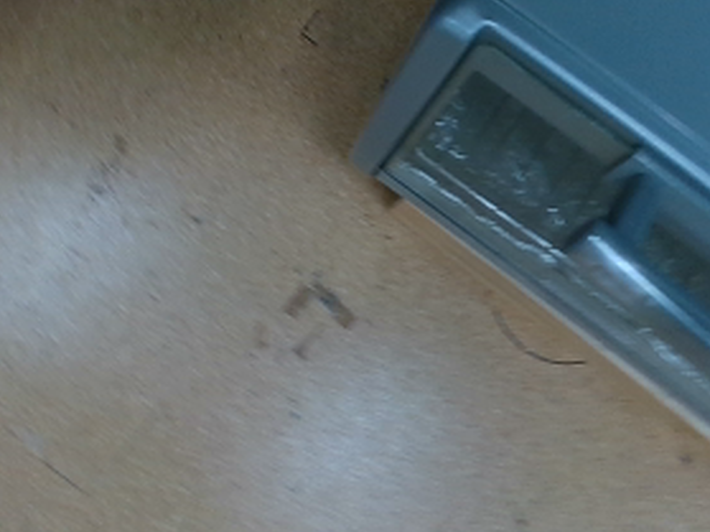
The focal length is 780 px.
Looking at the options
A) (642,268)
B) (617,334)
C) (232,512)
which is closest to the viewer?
(642,268)

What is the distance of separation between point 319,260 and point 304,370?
7.4cm

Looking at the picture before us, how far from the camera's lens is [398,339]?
1.742ft

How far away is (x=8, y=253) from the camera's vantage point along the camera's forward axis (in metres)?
0.503

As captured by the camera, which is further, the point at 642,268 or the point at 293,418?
the point at 293,418

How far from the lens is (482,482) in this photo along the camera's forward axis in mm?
535

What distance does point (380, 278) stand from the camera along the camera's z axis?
531mm

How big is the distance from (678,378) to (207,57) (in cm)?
36.2

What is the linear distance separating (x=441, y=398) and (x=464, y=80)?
270 millimetres

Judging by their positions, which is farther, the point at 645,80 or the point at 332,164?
the point at 332,164

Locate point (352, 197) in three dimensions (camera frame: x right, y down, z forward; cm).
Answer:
(-0.2, -4.7, 53.1)

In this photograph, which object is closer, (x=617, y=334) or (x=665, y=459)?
(x=617, y=334)

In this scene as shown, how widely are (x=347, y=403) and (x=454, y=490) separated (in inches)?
3.72

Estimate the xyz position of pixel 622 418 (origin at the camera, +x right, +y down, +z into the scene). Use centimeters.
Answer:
(18.8, 10.7, 54.9)

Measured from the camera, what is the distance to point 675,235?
0.328m

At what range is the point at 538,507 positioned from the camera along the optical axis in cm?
54.0

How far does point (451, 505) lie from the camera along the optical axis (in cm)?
53.3

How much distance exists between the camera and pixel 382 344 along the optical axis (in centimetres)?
53.0

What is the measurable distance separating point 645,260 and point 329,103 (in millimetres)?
296

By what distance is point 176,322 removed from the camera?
514 millimetres

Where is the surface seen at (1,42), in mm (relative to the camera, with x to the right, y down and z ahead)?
(-229, -145, 509)

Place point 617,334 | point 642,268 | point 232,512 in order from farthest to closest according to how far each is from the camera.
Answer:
point 232,512
point 617,334
point 642,268

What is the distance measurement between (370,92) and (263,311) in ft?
0.547
